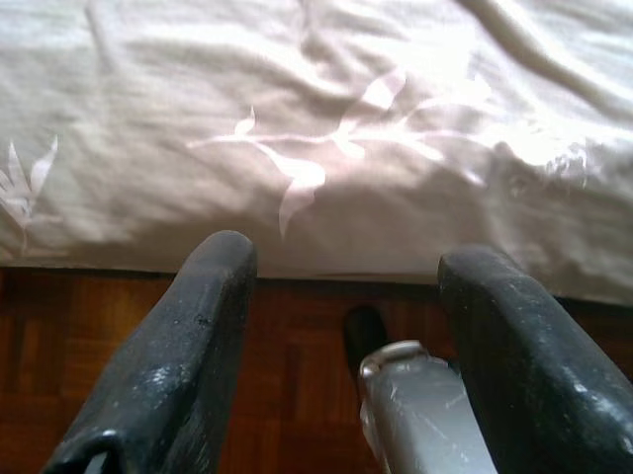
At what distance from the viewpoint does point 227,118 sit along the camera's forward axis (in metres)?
0.253

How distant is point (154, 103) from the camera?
255 millimetres

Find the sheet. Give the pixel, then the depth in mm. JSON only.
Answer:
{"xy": [326, 128], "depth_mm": 250}

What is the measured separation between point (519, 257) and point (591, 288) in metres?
0.061

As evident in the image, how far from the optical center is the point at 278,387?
74.2cm

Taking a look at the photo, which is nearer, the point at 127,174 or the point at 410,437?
the point at 410,437

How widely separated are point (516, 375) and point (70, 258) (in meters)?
0.284

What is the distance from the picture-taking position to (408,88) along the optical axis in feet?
0.825

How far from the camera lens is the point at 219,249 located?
0.282 feet

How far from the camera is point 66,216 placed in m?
0.257

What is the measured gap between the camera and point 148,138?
9.98 inches

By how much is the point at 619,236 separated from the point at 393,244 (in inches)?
5.75

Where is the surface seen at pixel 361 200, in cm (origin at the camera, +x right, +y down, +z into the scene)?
(2.6, -2.3, 24.7)

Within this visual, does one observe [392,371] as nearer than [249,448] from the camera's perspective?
Yes

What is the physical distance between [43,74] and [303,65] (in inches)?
6.70

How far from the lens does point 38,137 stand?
256 millimetres

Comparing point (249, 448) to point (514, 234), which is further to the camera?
point (249, 448)

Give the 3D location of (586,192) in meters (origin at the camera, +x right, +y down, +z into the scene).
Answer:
(0.165, -0.028, 0.245)
